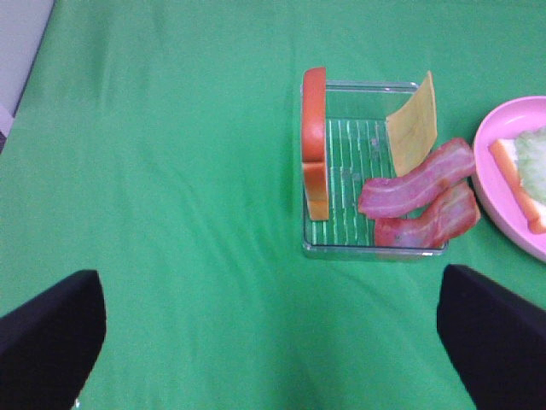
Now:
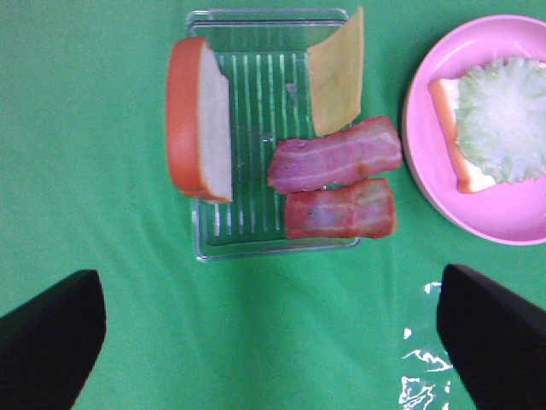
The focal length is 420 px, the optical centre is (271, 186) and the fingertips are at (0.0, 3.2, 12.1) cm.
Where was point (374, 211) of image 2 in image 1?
[458, 211]
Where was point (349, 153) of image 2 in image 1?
[429, 176]
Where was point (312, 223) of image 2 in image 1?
[399, 245]
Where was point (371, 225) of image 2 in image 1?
[456, 224]
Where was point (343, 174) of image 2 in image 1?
[425, 196]
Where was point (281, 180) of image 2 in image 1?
[370, 208]
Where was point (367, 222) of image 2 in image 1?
[452, 223]
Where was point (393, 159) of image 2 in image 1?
[469, 166]
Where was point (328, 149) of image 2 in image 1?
[409, 182]
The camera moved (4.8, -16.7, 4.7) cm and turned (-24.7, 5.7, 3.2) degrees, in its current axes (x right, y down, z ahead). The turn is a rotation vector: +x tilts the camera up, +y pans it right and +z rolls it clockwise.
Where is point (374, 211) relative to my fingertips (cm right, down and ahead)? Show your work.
Match in image 1: (458, 211)
Lens distortion: small
Without the rotation = (458, 211) rotated by (24.7, -5.7, -3.2) degrees = (417, 15)
Disparity in y = 15 - 211 = -196 px
Pixels from centre = 15 - 186 = -171 px
Depth = (focal length · move down - pixels from centre · move ahead) / disparity = (420 · (-16.7) - (-171) · 4.7) / (-196) = (-7014 - (-803.7)) / (-196) = -6210.3 / (-196) = 31.7 cm
Right of the camera = (x - centre x) · depth / focal length = (374 - 271) · 31.7 / 420 = 7.8 cm
Down from the camera = (y - centre y) · depth / focal length = (211 - 186) · 31.7 / 420 = 1.9 cm
Offset = (right, down, depth) - fingertips = (7.8, 1.9, 31.7) - (0.0, 3.2, 12.1) = (7.8, -1.3, 19.6) cm
Between the fingers? no
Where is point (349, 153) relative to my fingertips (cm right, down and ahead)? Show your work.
Match in image 1: (429, 176)
Lens distortion: small
Without the rotation = (429, 176) rotated by (24.7, -5.7, -3.2) degrees = (391, -25)
Disparity in y = -25 - 153 = -178 px
Pixels from centre = -25 - 186 = -211 px
Depth = (focal length · move down - pixels from centre · move ahead) / disparity = (420 · (-16.7) - (-211) · 4.7) / (-178) = (-7014 - (-991.7)) / (-178) = -6022.3 / (-178) = 33.8 cm
Right of the camera = (x - centre x) · depth / focal length = (349 - 271) · 33.8 / 420 = 6.3 cm
Down from the camera = (y - centre y) · depth / focal length = (153 - 186) · 33.8 / 420 = -2.7 cm
Offset = (right, down, depth) - fingertips = (6.3, -2.7, 33.8) - (0.0, 3.2, 12.1) = (6.3, -5.9, 21.7) cm
Between the fingers? no
